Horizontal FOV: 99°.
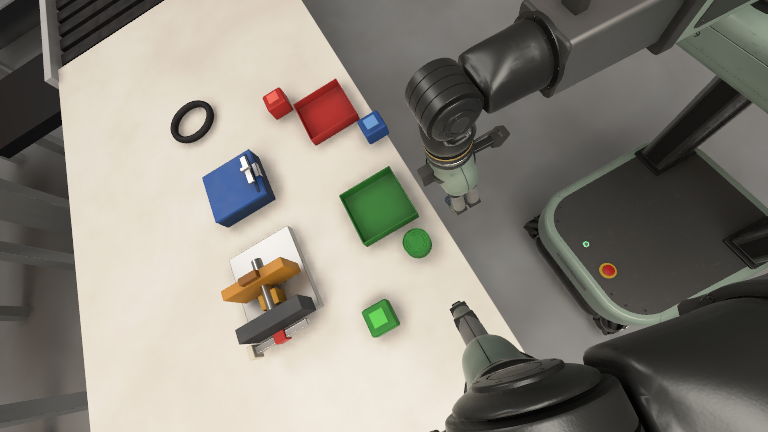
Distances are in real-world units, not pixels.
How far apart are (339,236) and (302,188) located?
0.161 m

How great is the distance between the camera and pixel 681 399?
0.331 feet

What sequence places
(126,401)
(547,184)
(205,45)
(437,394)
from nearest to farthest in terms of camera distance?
(437,394), (126,401), (205,45), (547,184)

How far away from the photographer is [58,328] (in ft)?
5.898

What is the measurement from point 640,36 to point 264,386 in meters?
0.790

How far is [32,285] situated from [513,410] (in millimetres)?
2830

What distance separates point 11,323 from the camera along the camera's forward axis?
1.892 meters

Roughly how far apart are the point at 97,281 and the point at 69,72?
86.6 cm

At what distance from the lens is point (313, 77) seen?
0.898 meters

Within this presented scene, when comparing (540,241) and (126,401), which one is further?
(540,241)

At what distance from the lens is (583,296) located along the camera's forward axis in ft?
3.600

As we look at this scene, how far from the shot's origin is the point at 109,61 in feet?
3.793

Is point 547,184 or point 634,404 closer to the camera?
point 634,404

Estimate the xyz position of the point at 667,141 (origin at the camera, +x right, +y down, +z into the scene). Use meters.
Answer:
(0.837, -0.220, 0.972)

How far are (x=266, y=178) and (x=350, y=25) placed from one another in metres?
1.575

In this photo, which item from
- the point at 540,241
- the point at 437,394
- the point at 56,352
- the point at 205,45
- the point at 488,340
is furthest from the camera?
the point at 56,352

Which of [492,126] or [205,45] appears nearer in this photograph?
[205,45]

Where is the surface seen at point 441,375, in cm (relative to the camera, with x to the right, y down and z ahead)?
(10.4, 28.8, 59.4)

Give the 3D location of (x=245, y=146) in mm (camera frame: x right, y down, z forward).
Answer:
(-370, -185, 879)

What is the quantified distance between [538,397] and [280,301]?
0.623m

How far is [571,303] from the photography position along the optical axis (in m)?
1.243

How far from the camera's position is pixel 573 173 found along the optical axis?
139.2 centimetres

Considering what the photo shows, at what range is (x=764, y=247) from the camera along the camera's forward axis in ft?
2.863
